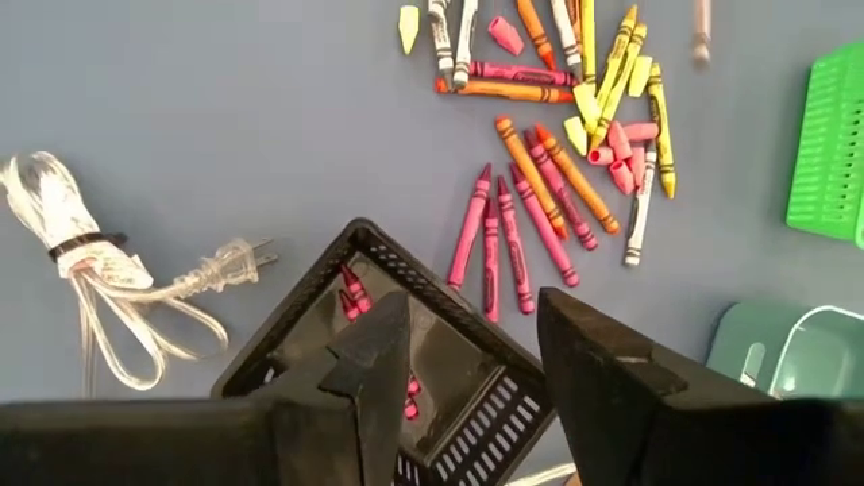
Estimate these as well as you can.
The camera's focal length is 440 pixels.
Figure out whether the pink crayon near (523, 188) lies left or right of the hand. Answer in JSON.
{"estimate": "right"}
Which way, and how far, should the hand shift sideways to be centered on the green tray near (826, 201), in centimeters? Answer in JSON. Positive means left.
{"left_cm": -26.3}
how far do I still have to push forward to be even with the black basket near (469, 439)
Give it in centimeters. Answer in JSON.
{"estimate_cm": 11.5}
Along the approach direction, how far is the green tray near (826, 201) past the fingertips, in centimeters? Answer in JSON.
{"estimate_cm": 19.5}
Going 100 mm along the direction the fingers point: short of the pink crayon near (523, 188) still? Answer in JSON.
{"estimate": true}
